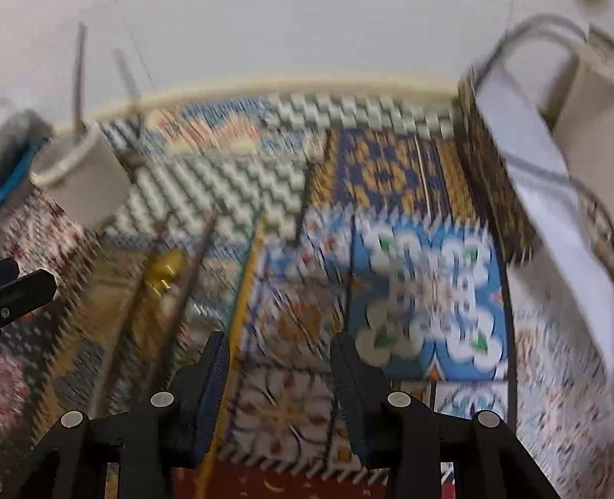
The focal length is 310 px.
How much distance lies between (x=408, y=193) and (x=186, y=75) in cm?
30.2

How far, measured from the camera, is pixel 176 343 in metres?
0.214

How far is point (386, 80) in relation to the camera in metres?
0.317

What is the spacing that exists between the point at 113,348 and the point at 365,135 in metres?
0.329

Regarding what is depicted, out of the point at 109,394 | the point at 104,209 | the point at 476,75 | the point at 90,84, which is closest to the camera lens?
the point at 109,394

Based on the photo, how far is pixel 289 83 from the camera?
329mm

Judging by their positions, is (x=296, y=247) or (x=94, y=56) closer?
(x=296, y=247)

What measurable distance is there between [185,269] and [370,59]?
0.990ft

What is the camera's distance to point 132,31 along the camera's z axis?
10.18 inches

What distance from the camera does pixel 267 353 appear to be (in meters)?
0.208

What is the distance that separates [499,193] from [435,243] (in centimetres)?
9.1

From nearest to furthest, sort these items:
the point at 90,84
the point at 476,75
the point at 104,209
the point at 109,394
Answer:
the point at 109,394, the point at 476,75, the point at 104,209, the point at 90,84

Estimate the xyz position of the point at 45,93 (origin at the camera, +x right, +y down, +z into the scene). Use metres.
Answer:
(-0.406, -0.263, 0.308)

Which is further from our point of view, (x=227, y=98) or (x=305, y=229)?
(x=227, y=98)

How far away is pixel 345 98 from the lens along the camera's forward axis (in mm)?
333

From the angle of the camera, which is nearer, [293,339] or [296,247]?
[293,339]

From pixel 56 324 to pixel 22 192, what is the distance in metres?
0.284

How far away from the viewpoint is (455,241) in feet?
0.807

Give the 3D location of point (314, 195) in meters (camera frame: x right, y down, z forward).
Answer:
(0.008, -0.049, 0.279)

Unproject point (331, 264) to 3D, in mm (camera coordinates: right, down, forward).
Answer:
(20, 11, 241)

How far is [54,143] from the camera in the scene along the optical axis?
242 mm

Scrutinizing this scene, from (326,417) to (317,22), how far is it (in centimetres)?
36.7

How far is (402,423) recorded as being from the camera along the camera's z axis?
0.066 m
